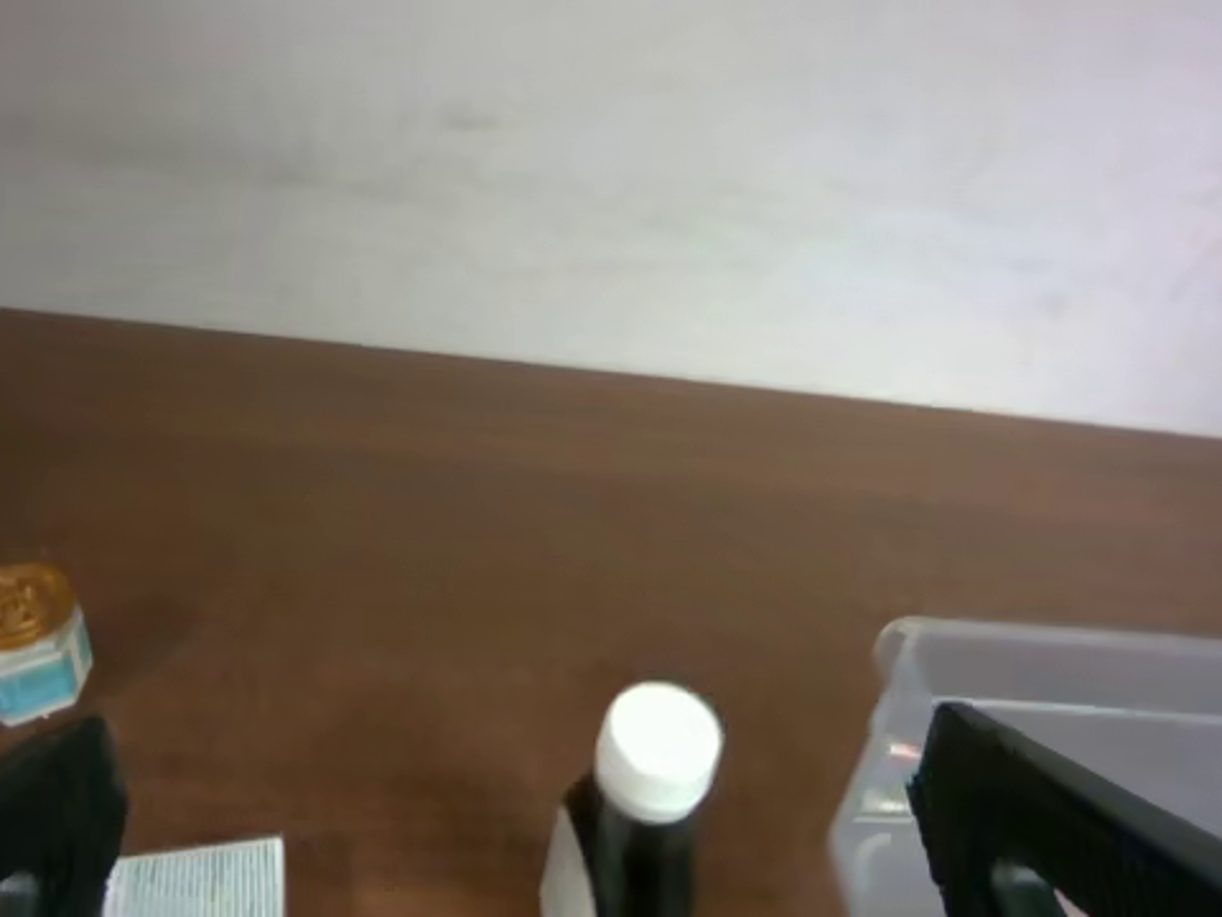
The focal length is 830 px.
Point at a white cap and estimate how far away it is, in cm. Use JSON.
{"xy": [663, 734], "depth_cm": 20.9}
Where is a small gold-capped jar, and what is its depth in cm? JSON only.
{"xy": [24, 658], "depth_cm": 29.7}
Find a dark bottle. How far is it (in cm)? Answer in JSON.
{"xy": [617, 874], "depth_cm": 21.8}
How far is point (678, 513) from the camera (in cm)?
49.4
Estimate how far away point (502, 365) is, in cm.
63.7
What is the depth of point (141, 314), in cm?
62.3
